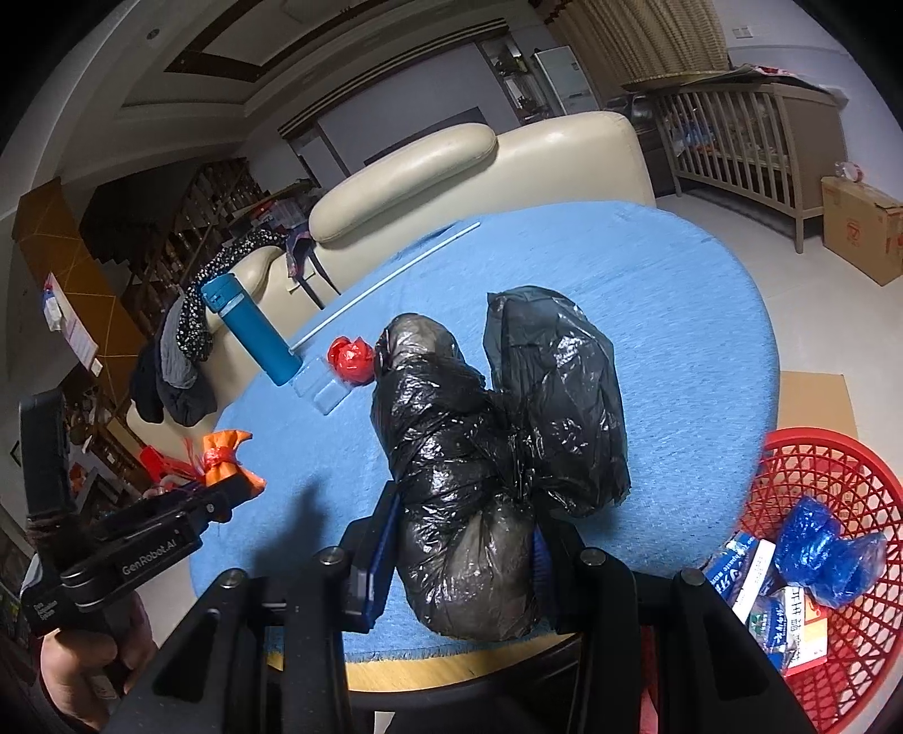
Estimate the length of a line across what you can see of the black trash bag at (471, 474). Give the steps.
Physical size ≈ 3.5 cm
Edges: (398, 487), (512, 467)
Apparent size = √((512 - 398)² + (487 - 467)²) = 116 px
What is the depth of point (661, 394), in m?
0.203
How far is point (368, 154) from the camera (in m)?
3.627
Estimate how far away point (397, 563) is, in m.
0.094
